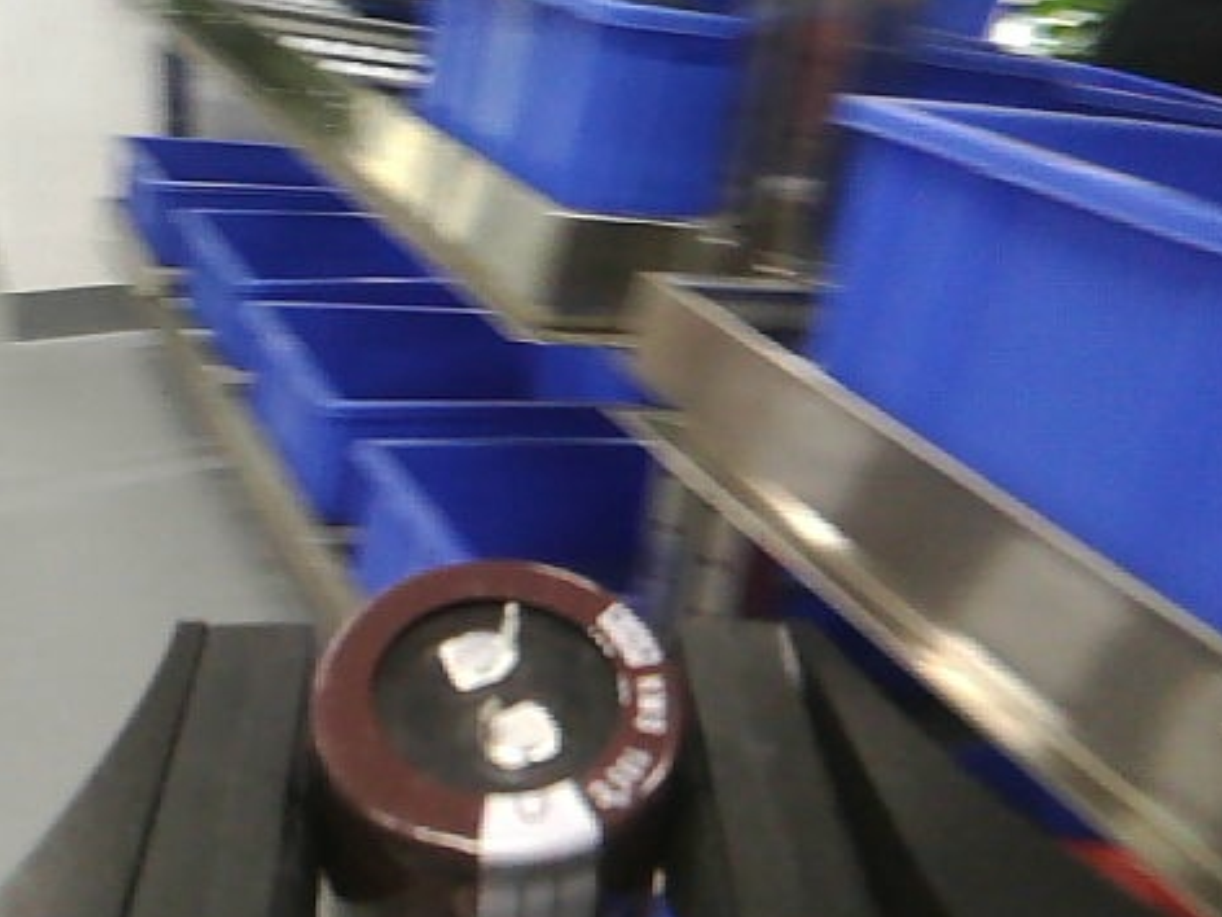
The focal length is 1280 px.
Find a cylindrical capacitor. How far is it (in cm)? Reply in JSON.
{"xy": [495, 705], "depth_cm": 10.4}
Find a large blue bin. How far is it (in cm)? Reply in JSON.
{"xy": [1075, 299], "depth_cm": 58.6}
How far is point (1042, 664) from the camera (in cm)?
58.4
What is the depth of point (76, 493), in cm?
225.8
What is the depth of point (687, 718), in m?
0.102
